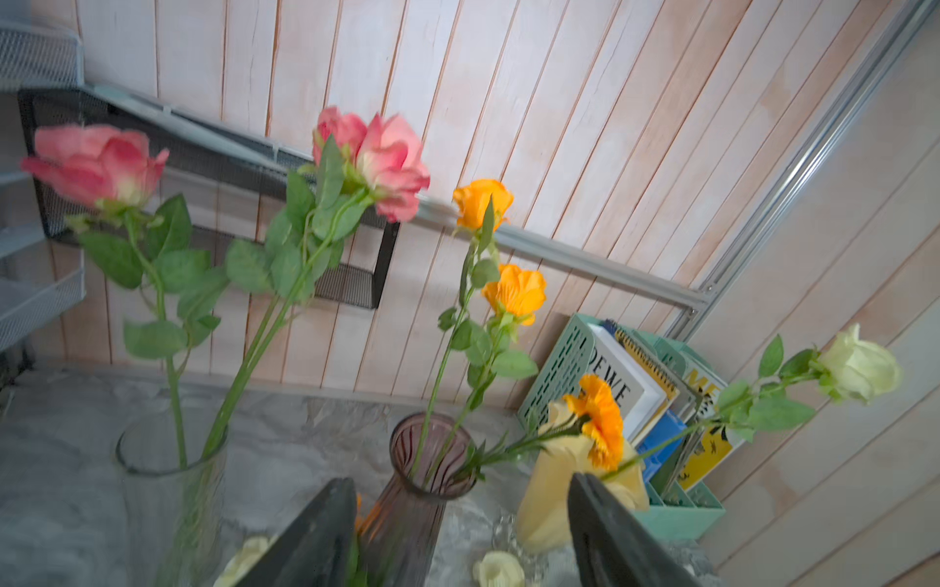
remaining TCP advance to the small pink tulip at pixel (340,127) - 26.1 cm
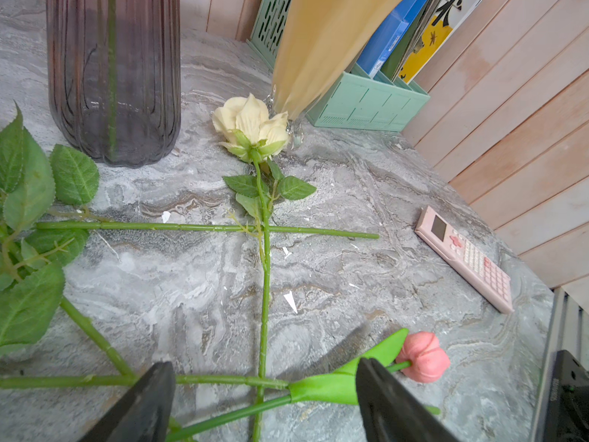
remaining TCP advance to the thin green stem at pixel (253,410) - 2.9 cm
